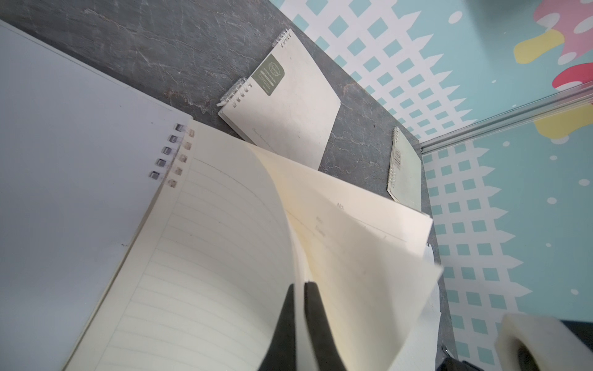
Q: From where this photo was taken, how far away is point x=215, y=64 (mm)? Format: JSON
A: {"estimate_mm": 246}
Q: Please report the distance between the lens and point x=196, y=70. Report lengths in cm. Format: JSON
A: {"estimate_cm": 22.8}
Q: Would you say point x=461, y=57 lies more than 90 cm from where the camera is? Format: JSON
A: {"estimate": false}
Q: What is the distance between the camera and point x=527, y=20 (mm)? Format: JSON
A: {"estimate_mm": 385}
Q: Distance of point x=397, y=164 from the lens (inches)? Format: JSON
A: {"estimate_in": 20.2}
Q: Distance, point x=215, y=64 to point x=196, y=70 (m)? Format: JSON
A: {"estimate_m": 0.027}
